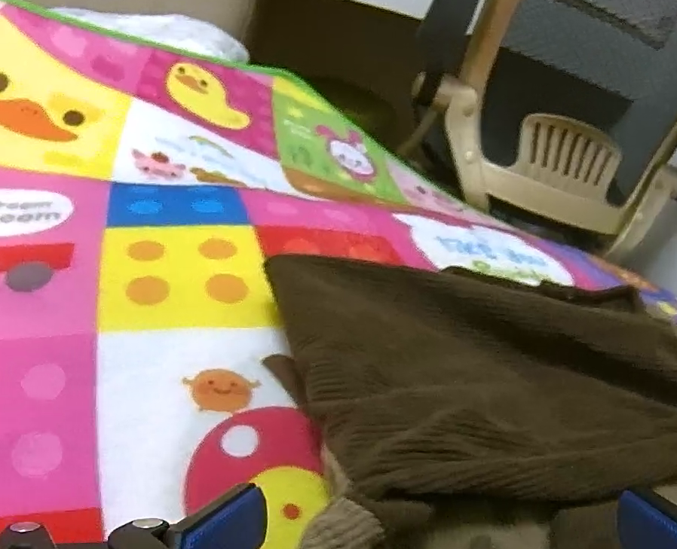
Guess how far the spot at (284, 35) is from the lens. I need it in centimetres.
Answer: Approximately 134.6 centimetres.
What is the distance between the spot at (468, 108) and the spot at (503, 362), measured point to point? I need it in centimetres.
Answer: Approximately 68.3 centimetres.
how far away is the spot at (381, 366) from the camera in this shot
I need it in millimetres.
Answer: Approximately 242 millimetres.
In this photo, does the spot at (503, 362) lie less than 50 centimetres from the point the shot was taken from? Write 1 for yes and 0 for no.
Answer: 1
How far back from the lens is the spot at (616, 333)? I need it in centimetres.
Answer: Approximately 28.1 centimetres.
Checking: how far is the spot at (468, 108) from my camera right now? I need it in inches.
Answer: Approximately 34.1 inches.
